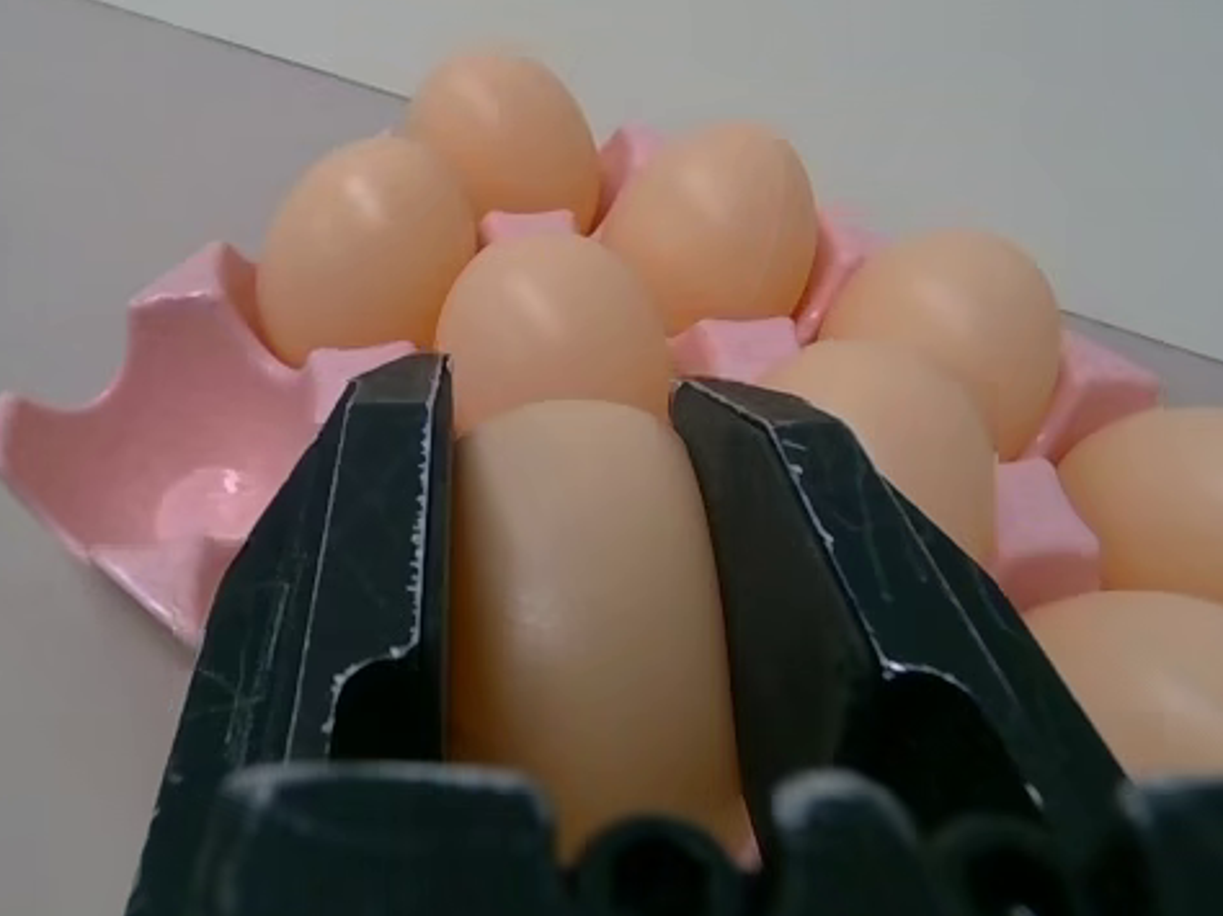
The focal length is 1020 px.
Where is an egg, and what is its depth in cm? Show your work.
Location: (953, 295)
Edges: (870, 259), (1055, 382)
Apparent size = √((1055 - 870)² + (382 - 259)²) = 222 px
Actual size ≈ 3.8 cm
Distance from the camera = focal length × actual size / apparent size = 1020 × 3.8 / 222 = 17.5 cm
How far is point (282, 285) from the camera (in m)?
0.18
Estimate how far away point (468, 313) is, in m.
0.16
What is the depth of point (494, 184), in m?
0.20
